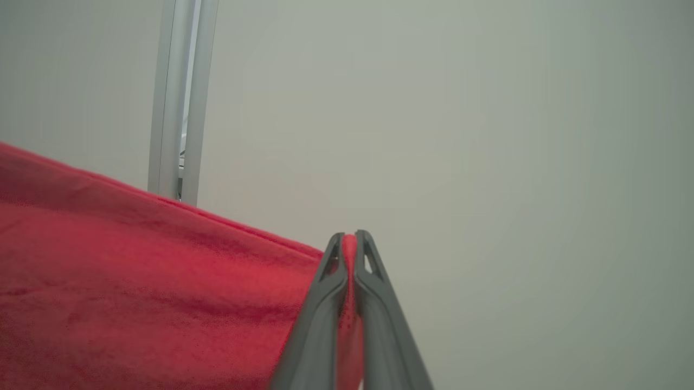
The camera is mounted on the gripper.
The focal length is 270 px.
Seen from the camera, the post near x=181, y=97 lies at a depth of 0.396 m.
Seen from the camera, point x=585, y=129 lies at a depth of 0.347 m.
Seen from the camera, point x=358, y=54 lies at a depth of 0.362 m.
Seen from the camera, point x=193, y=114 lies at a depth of 0.394 m.
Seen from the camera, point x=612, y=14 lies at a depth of 0.325 m.
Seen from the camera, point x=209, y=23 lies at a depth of 0.369 m.
